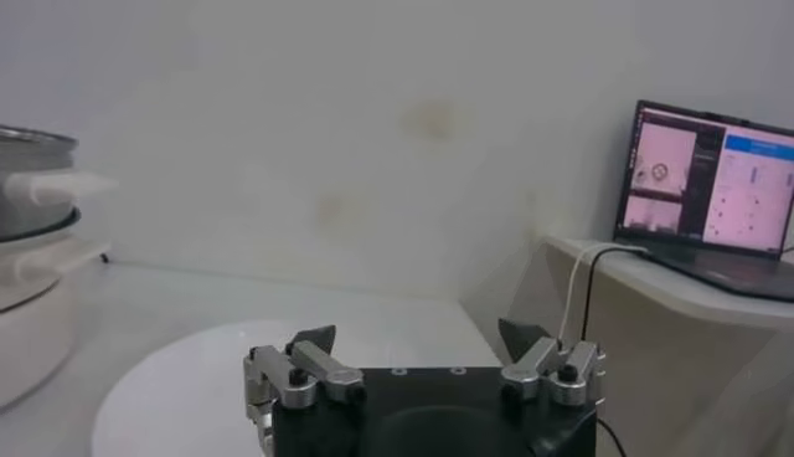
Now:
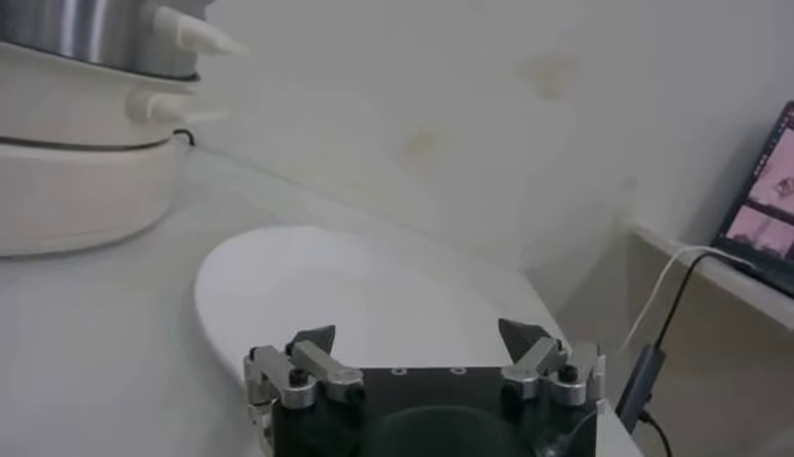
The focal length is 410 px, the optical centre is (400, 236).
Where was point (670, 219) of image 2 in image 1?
[575, 220]
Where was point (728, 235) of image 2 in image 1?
[625, 224]
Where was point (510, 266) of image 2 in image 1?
[445, 300]
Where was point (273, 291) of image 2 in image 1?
[190, 405]
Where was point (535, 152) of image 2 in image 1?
[437, 191]
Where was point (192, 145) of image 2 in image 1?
[107, 263]
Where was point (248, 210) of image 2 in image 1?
[167, 320]
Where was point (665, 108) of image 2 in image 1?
[540, 127]
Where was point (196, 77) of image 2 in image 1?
[75, 217]
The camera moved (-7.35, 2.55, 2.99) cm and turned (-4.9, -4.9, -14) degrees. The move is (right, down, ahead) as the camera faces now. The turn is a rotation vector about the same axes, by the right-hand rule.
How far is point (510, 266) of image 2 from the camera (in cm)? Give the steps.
In image 1: (445, 300)
Lens distortion: small
With the camera's turn undone = (445, 300) rotated by (4.9, 4.9, 14) degrees = (467, 279)
Parallax in x = 467 - 510 = -43 px
Pixels from centre = 467 - 400 = 67 px
Depth = (focal length * move right - pixels from centre * move ahead) / parallax = (410 * (-7.35) - 67 * 2.99) / (-43) = (-3013.5 - 200.33) / (-43) = -3213.83 / (-43) = 74.7 cm
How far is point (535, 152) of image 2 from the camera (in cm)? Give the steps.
In image 1: (437, 191)
Lens distortion: small
With the camera's turn undone = (437, 191) rotated by (4.9, 4.9, 14) degrees = (487, 170)
Parallax in x = 487 - 535 = -48 px
Pixels from centre = 487 - 400 = 87 px
Depth = (focal length * move right - pixels from centre * move ahead) / parallax = (410 * (-7.35) - 87 * 2.99) / (-48) = (-3013.5 - 260.13) / (-48) = -3273.63 / (-48) = 68.2 cm
